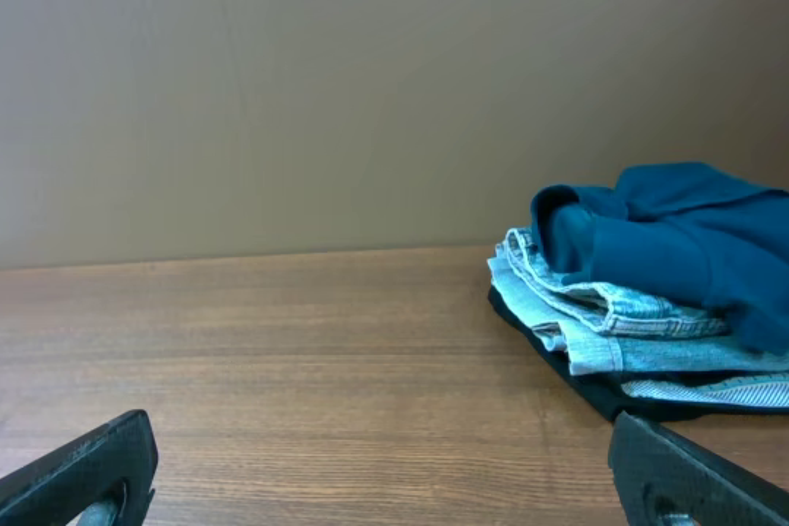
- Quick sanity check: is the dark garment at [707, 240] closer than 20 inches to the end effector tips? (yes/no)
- Yes
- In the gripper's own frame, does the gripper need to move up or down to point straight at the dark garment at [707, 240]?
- Down
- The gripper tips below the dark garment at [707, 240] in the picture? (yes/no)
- Yes
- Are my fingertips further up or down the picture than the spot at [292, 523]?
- Up
